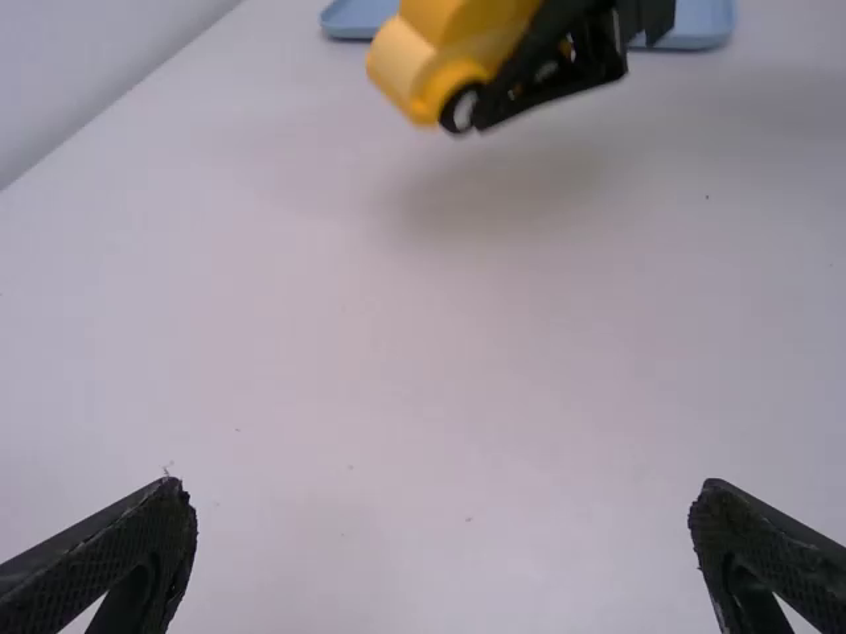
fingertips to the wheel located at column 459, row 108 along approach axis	19.3 cm
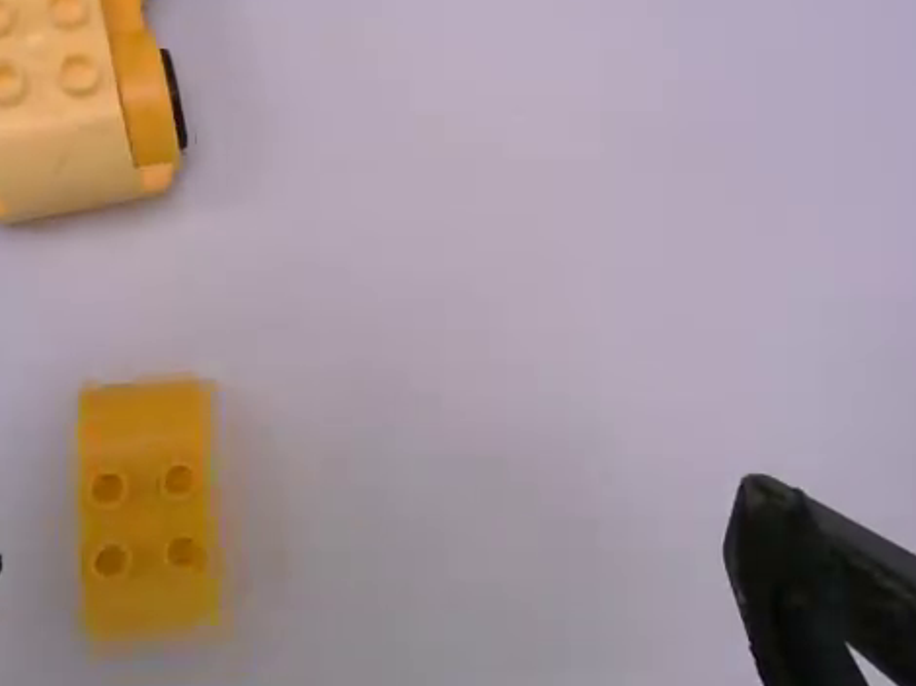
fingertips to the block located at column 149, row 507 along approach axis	6.0 cm
